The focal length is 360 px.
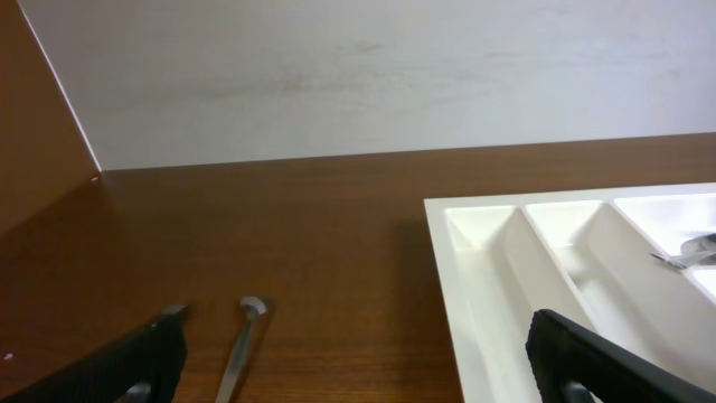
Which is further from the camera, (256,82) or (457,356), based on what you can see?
(256,82)

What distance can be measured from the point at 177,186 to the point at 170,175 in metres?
0.057

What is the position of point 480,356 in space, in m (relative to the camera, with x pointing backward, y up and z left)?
(-0.220, -0.094, -0.074)

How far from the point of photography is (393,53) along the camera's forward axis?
540 millimetres

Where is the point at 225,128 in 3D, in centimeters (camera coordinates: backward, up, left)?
(-60.7, 12.4, 22.5)

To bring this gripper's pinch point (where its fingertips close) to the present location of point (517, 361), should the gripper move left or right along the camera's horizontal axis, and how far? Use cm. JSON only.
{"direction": "right", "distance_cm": 11.9}

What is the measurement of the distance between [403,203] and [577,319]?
255 millimetres

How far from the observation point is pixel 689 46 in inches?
20.17

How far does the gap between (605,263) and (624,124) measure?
0.347m

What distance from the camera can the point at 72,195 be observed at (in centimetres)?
58.6

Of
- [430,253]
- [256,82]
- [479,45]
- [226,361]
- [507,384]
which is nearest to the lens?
[507,384]

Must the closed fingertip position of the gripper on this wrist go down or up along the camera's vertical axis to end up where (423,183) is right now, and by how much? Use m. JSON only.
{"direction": "up", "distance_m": 0.061}

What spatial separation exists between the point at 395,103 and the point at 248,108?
237 millimetres

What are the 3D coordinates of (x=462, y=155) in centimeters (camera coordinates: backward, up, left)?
(-58.1, 7.6, -16.5)

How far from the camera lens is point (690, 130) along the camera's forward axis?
0.569m

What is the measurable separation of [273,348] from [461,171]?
14.25 inches

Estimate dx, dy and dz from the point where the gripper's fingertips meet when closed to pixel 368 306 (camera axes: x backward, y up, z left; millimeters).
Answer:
(-233, -60, -9)

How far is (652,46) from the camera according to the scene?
1.690ft

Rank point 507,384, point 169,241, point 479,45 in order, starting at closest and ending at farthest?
point 507,384 → point 169,241 → point 479,45

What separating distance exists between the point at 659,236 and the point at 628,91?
29.7 centimetres

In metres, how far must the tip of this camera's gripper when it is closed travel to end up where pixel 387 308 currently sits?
0.238

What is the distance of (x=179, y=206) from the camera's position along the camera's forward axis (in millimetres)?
519

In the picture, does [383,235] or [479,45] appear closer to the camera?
[383,235]

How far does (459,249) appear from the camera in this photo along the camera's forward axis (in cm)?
37.7

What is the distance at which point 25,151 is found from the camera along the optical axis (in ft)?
1.725

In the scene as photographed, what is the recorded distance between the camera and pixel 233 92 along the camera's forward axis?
57.8cm

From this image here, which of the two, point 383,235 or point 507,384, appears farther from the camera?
point 383,235
